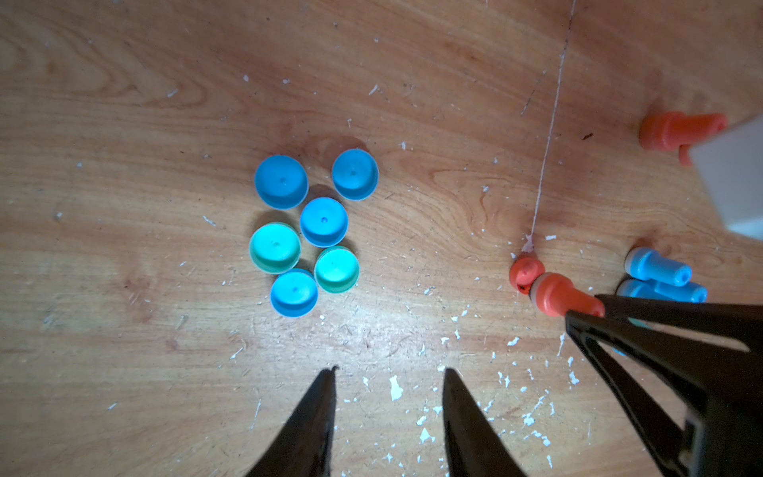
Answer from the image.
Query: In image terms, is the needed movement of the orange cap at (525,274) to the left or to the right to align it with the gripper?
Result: Left.
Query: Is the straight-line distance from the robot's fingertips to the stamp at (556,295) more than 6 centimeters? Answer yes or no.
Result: Yes.
